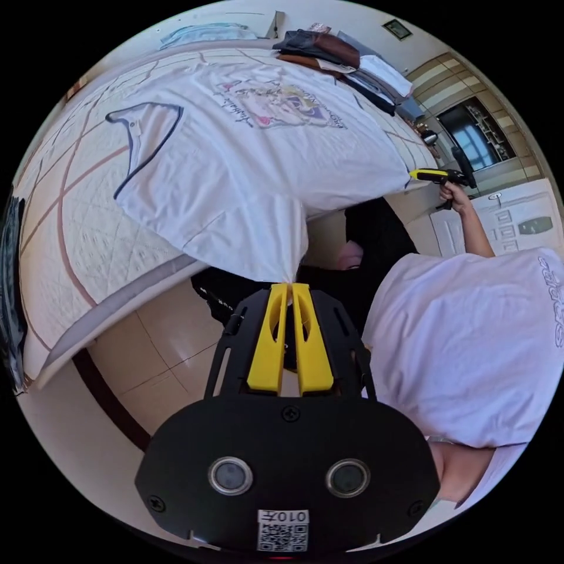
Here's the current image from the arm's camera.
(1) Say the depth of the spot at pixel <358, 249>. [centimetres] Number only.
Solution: 53
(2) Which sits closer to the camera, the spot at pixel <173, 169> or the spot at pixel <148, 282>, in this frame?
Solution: spot at pixel <173, 169>
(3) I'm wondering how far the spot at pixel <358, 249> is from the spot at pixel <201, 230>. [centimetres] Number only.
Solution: 50
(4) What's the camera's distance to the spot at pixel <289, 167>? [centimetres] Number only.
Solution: 19
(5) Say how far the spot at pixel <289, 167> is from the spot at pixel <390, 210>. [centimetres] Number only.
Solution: 44
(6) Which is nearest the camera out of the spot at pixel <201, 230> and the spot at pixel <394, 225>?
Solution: spot at pixel <201, 230>
